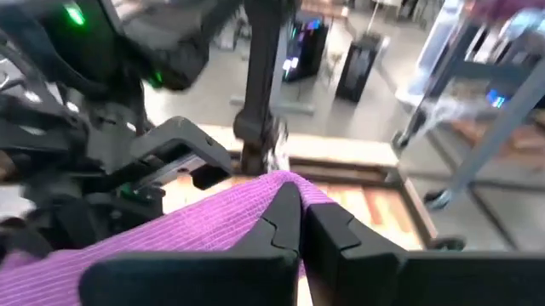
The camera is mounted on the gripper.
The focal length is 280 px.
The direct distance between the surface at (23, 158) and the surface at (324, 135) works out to 202 centimetres.
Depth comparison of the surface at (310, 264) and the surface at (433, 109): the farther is the surface at (433, 109).
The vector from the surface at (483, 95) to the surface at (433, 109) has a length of 46 centimetres.
